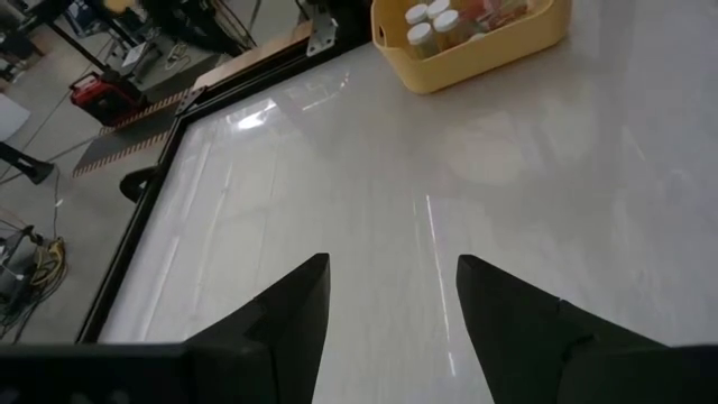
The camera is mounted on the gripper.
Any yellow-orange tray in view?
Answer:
yes
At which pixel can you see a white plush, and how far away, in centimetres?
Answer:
not in this picture
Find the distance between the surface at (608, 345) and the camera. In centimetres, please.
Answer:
around 6 cm
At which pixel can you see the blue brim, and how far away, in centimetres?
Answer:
not in view
